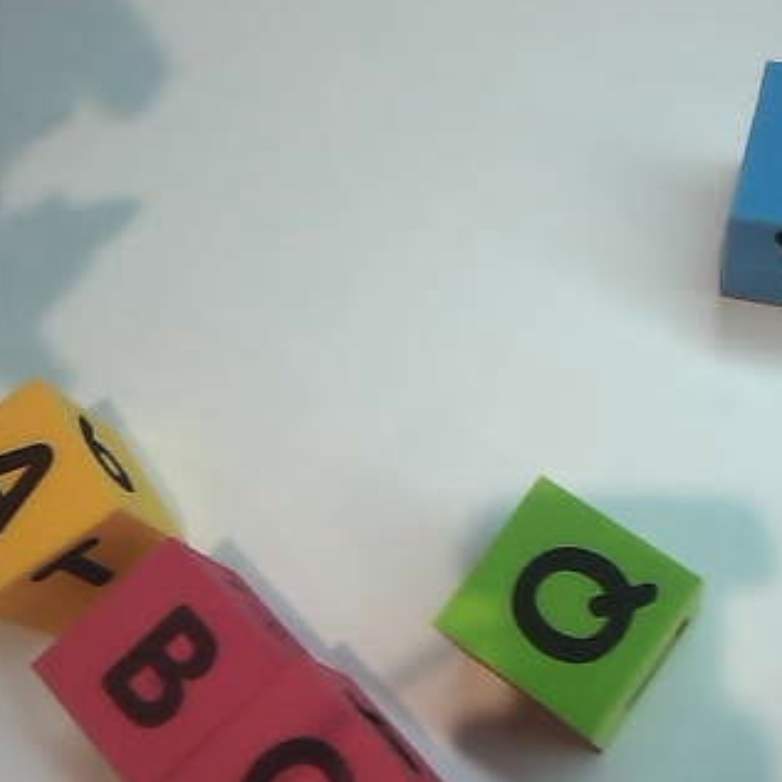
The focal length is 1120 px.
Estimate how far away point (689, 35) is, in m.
0.385
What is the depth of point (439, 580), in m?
0.347
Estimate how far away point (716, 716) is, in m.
0.325
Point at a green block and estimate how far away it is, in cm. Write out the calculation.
Position in the image: (572, 607)
Edge pixels: (490, 548), (656, 668)
Apparent size = sqrt((656 - 490)^2 + (668 - 548)^2) = 205 px
Actual size ≈ 5.3 cm
Distance = focal length * actual size / apparent size = 1120 * 5.3 / 205 = 29.0 cm
